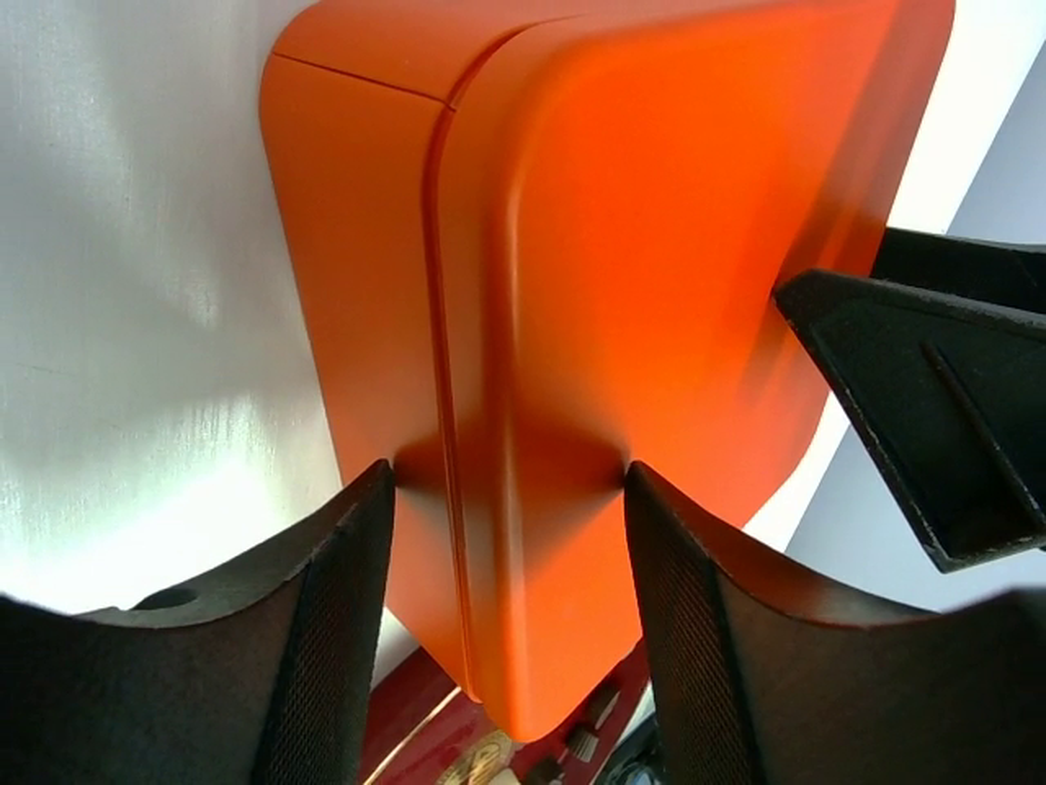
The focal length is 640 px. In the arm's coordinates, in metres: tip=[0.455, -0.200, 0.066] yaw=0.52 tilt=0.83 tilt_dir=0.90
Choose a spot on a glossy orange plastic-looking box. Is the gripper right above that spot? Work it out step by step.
Glossy orange plastic-looking box: pixel (549, 205)
Spot straight below the gripper: (510, 474)
Error right in the image ≈ -0.012 m, after correcting for the viewing angle (in raw pixels, the point is right of the landing spot)
Error up in the image ≈ 0.071 m
Image right, in the arm's axes = (cos(yaw), sin(yaw)) = (cos(0.52), sin(0.52)) = (0.868, 0.497)
Image up, in the arm's axes = (-sin(yaw), cos(yaw)) = (-0.497, 0.868)
Move = error right × image right + error up × image up = -0.012 × (0.868, 0.497) + 0.071 × (-0.497, 0.868) = (-0.046, 0.056) m
Target = tip + move = (0.455, -0.200) + (-0.046, 0.056) = (0.409, -0.144) m
Length of the move = √((-0.046)² + 0.056²) = 0.072 m
Lined up (within 0.02 m)? 0.072 ≥ 0.02, so no
